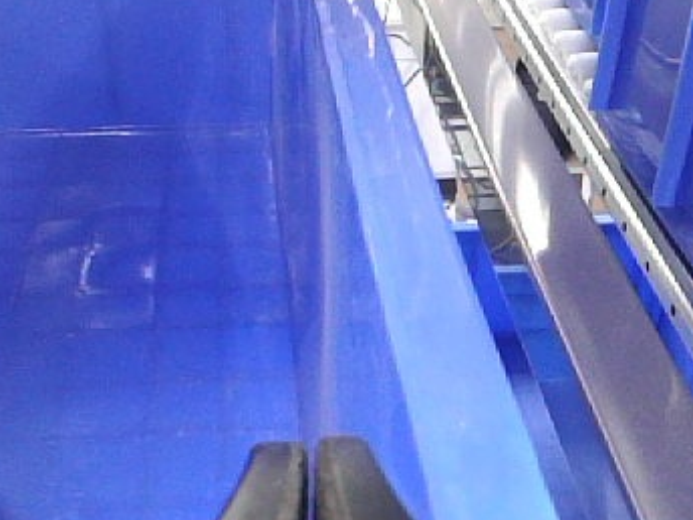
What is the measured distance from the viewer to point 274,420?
1.253ft

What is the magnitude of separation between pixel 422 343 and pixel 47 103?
1.409 feet

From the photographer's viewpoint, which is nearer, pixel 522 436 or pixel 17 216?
pixel 522 436

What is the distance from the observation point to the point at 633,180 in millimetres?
554

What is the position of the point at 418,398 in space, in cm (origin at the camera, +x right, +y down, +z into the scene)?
(1.2, 2.3, 16.4)

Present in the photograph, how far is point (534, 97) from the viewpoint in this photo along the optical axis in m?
0.71

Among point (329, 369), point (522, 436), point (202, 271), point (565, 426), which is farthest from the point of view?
point (202, 271)

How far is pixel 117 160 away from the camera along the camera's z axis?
1.767ft

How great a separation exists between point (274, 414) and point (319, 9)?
6.42 inches

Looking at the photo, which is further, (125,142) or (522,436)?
(125,142)

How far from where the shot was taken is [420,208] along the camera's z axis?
0.687 feet

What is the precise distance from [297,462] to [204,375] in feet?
0.98

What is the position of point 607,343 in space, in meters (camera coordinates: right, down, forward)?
(0.100, 0.032, 0.391)

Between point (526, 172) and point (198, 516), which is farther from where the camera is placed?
point (526, 172)

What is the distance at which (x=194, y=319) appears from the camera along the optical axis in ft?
1.42

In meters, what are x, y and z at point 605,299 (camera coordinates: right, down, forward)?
(0.104, 0.016, 0.408)

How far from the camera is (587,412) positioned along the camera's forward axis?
38.5 cm

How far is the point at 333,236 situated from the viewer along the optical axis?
255 millimetres

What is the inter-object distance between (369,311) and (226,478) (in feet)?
0.59

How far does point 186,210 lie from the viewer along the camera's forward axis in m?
0.50

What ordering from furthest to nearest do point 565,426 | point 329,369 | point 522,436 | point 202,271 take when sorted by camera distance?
1. point 202,271
2. point 565,426
3. point 329,369
4. point 522,436

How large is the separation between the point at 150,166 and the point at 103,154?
3.0 cm

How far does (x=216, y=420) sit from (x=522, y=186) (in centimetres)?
19.1
